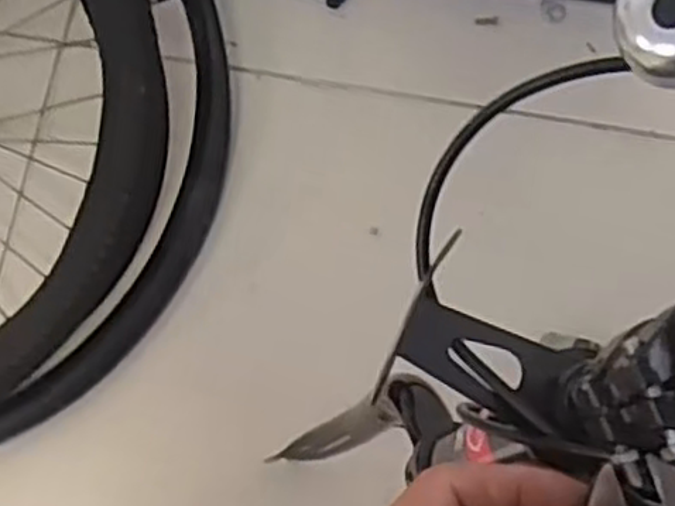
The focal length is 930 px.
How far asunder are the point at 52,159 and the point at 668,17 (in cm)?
71.5

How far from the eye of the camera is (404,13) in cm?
86.0

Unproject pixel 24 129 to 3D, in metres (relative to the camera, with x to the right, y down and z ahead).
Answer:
(-0.281, -0.110, 0.869)

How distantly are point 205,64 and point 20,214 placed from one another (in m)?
0.211

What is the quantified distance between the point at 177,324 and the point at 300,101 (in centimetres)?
22.8

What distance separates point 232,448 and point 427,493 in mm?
540

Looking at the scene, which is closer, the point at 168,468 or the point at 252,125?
the point at 168,468

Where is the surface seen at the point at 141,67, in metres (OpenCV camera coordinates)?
(-0.154, -0.145, 0.760)

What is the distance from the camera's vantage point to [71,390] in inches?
30.84

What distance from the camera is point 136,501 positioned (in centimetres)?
77.0

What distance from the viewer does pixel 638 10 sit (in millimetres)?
249

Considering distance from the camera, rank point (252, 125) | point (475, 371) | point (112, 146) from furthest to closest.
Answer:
point (252, 125), point (112, 146), point (475, 371)

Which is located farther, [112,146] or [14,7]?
[14,7]

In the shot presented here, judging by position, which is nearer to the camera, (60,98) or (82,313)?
(82,313)

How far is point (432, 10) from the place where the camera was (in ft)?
2.797

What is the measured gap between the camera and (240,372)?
781 mm

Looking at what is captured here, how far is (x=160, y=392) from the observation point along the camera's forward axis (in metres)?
0.784

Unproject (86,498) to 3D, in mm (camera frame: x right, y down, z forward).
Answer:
(-209, 205, 773)

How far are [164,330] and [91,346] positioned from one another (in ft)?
0.202

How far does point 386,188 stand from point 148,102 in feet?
0.690

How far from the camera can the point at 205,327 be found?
2.604 ft

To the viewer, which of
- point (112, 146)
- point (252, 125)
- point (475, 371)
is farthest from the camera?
point (252, 125)

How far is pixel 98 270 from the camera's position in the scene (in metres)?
0.749
